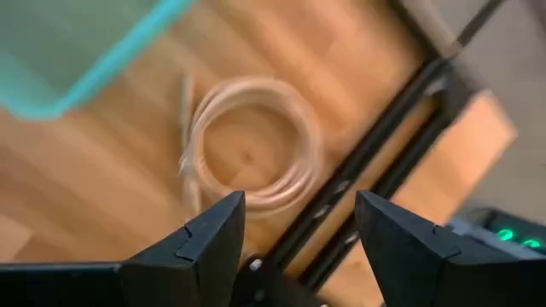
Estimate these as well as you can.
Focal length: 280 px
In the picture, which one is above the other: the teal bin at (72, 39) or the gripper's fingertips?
the teal bin at (72, 39)
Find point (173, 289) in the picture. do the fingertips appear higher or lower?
higher
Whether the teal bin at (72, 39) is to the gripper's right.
no
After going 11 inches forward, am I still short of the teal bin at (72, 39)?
no
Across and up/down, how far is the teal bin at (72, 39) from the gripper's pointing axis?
7.3 inches left; 2.6 inches up
